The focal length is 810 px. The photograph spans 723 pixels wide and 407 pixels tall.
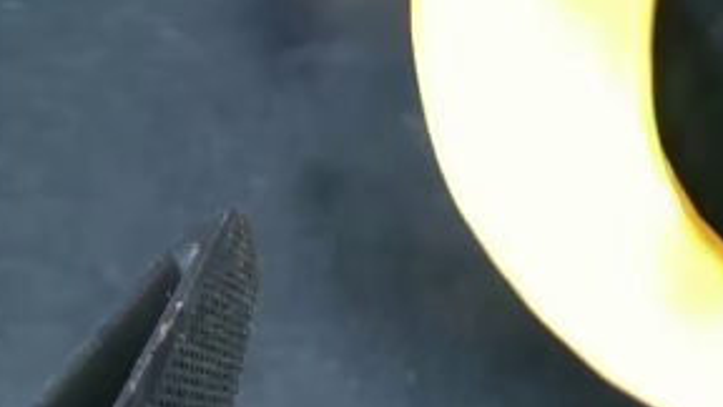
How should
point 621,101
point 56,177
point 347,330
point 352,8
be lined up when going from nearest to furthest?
point 621,101
point 352,8
point 56,177
point 347,330

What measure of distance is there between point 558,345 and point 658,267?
5.7cm

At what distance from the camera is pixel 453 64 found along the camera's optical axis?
11.5cm

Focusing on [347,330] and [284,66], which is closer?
[284,66]

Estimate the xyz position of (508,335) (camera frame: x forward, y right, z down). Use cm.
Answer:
(18.0, 3.4, 3.0)

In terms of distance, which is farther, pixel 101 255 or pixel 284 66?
pixel 101 255

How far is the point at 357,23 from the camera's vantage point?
13.9 centimetres

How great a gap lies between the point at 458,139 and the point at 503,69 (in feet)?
0.04

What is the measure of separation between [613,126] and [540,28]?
0.02 meters

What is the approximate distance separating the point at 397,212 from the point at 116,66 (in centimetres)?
5.6

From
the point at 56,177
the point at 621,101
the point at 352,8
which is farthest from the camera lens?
the point at 56,177

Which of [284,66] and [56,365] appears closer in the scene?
[284,66]

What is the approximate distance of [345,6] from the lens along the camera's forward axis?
137mm

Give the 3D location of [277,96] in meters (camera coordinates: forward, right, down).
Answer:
(0.148, -0.014, -0.018)

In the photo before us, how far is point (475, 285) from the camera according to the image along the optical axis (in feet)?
0.56

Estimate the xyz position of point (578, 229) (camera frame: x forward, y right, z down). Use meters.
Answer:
(0.126, 0.035, 0.004)

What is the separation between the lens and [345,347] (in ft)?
0.60

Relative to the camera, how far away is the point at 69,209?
0.16 metres

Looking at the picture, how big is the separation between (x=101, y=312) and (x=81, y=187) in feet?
0.10

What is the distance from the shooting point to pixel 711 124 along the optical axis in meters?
0.15

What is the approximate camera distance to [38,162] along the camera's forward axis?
0.16 m

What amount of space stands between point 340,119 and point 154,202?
4.0 centimetres

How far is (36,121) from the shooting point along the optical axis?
15.3 cm
